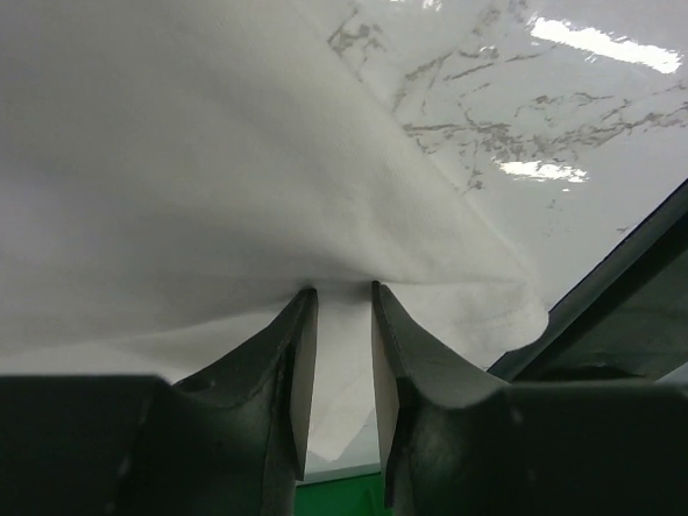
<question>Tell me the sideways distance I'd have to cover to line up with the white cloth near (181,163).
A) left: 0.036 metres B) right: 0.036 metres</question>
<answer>A</answer>
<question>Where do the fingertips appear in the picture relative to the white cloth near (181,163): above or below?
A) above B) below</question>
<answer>B</answer>
